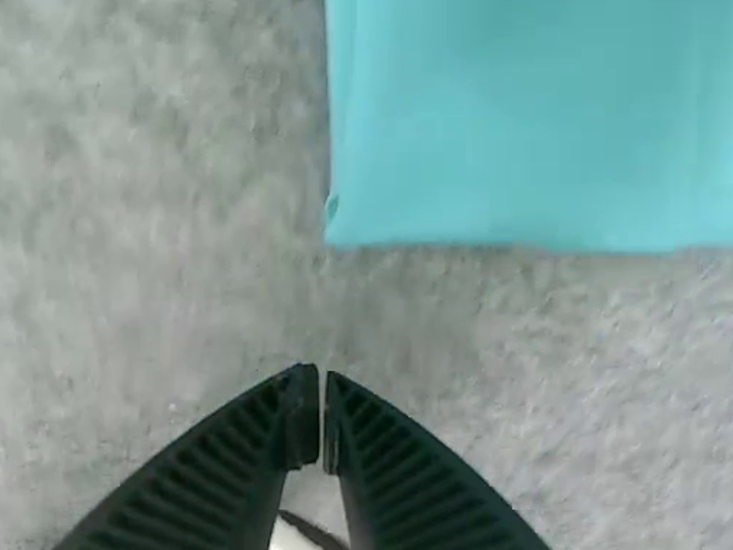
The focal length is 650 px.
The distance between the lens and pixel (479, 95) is 17.0 cm.
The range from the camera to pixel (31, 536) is 27.4 cm.
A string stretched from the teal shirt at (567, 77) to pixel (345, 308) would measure 10.2 cm.
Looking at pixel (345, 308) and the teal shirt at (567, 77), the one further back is pixel (345, 308).
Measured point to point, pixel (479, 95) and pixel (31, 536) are 25.4 cm apart.
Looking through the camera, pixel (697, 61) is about 16.0 cm away.
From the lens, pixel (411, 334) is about 22.6 cm away.
